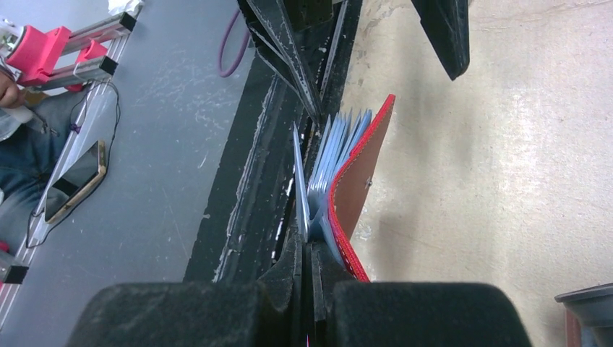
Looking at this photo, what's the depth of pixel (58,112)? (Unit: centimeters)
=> The camera is 77.7 cm from pixel (58,112).
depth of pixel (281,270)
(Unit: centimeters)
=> Maybe 9.9 cm.
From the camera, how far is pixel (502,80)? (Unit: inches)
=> It's roughly 10.0 in from the lens.
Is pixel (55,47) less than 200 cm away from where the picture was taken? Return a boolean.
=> True
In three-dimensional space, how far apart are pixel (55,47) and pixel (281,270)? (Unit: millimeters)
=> That's roughly 1000 mm.
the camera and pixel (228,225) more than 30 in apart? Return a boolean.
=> False
